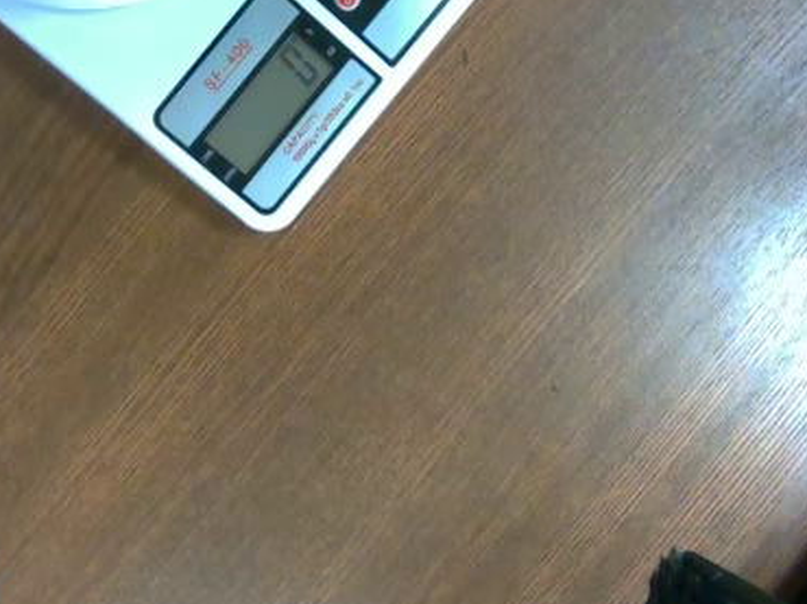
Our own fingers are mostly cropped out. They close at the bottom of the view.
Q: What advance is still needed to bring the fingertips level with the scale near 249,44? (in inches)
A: 8.1 in
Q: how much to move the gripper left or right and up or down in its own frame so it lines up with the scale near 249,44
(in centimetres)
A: 2.9 cm to the left; 5.3 cm up
